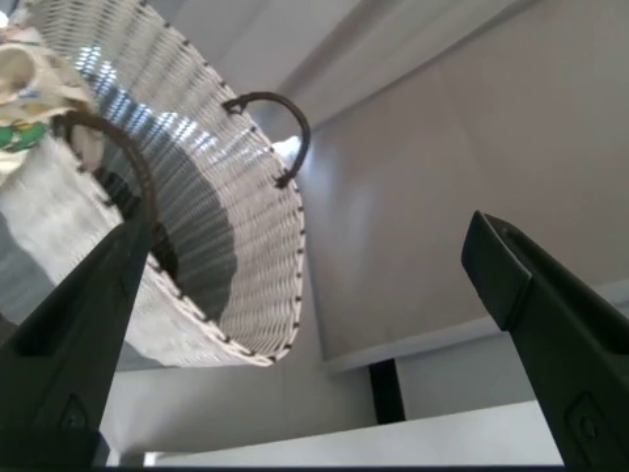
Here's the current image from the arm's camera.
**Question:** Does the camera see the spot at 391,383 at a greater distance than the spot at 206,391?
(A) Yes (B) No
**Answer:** (A)

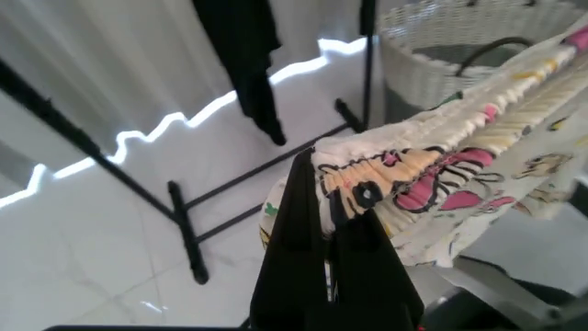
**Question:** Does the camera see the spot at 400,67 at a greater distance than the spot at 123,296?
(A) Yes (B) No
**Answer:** (B)

